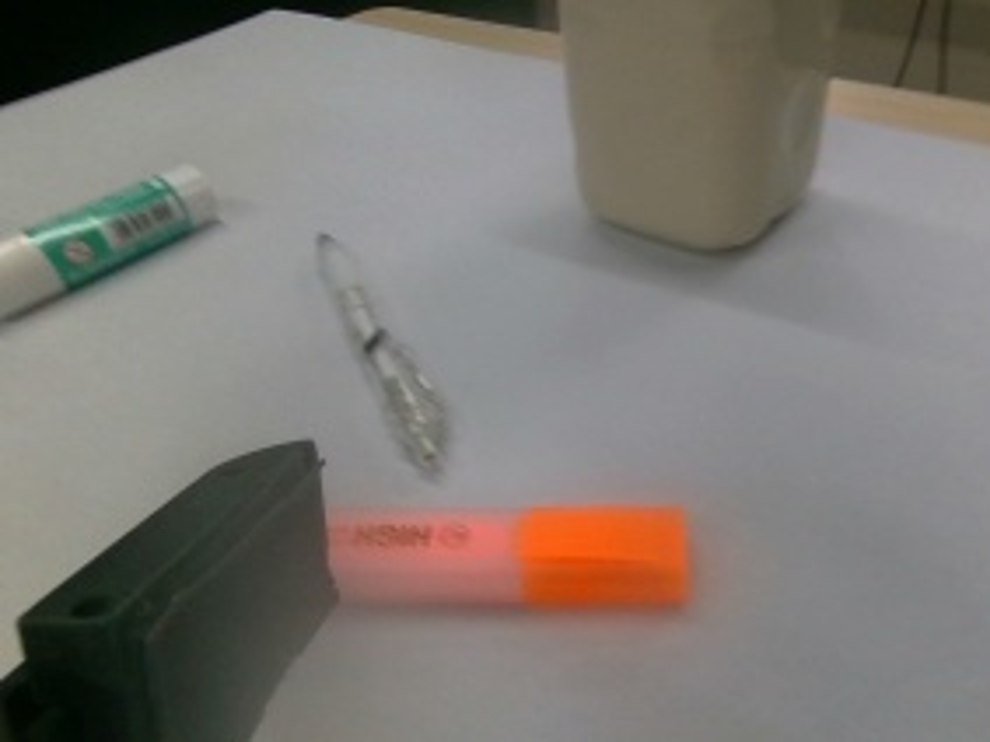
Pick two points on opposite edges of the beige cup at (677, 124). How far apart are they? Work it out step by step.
Actual span ~ 9.4 cm
Endpoints: (571, 124), (820, 124)
Span in pixels = 820 - 571 = 249 px
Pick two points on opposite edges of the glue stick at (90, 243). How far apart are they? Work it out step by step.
Actual span ~ 2.6 cm
Endpoints: (75, 210), (104, 273)
Span in pixels = sqrt((104 - 75)**2 + (273 - 210)**2) = 69 px
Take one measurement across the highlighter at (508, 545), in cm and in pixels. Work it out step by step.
Actual span ~ 2.2 cm
Endpoints: (508, 513), (509, 604)
Span in pixels = sqrt((509 - 508)**2 + (604 - 513)**2) = 91 px
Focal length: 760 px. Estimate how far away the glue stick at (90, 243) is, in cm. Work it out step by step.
Distance = focal length * actual span / span in pixels = 760 * 2.6 / 69 = 28.6 cm
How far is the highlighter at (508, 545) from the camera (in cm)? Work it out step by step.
Distance = focal length * actual span / span in pixels = 760 * 2.2 / 91 = 18.4 cm
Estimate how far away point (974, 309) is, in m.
0.259
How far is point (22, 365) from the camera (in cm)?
27.0
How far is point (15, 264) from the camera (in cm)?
28.4
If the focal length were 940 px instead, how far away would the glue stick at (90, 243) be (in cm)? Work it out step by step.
Distance = focal length * actual span / span in pixels = 940 * 2.6 / 69 = 35.4 cm
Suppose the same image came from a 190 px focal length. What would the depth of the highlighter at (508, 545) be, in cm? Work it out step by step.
Distance = focal length * actual span / span in pixels = 190 * 2.2 / 91 = 4.6 cm
